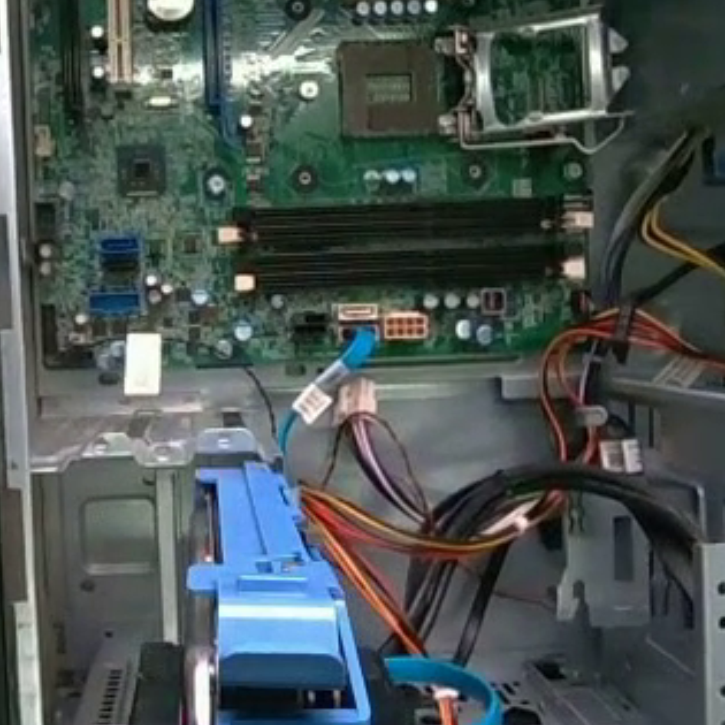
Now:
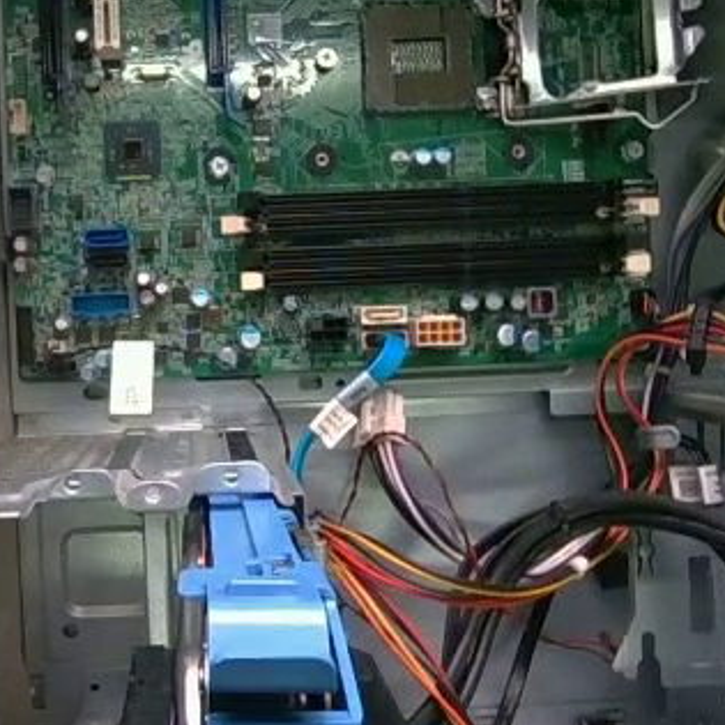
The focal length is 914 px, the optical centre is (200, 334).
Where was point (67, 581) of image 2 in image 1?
[85, 542]
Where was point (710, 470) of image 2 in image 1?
[631, 444]
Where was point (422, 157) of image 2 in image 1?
[391, 176]
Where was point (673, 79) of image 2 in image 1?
[603, 111]
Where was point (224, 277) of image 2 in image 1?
[220, 279]
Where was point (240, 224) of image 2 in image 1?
[234, 234]
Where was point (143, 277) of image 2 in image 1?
[151, 279]
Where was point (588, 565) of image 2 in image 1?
[528, 523]
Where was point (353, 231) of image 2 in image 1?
[331, 240]
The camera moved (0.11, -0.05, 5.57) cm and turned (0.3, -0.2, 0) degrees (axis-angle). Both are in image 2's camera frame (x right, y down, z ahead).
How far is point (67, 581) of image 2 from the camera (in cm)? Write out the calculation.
Same point in image 1: (85, 542)
Lens distortion: small
Corrected for the turn = (85, 542) rotated by (-0.3, 0.2, 0) degrees = (88, 547)
Shift in y = 547 - 581 = -34 px
Pixels from centre = 547 - 334 = 213 px
Depth = (focal length · move down - pixels from centre · move ahead) / shift = (914 · (-0.05) - 213 · 5.57) / (-34) = (-45.7 - 1186.41) / (-34) = -1232.11 / (-34) = 36.2 cm
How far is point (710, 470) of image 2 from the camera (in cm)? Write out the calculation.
Same point in image 1: (631, 444)
Lens distortion: small
Corrected for the turn = (631, 444) rotated by (-0.3, 0.2, 0) degrees = (635, 449)
Shift in x = 635 - 710 = -75 px
Pixels from centre = 635 - 200 = 435 px
Depth = (focal length · move right - pixels from centre · move ahead) / shift = (914 · 0.11 - 435 · 5.57) / (-75) = (100.54 - 2422.95) / (-75) = -2322.41 / (-75) = 31.0 cm
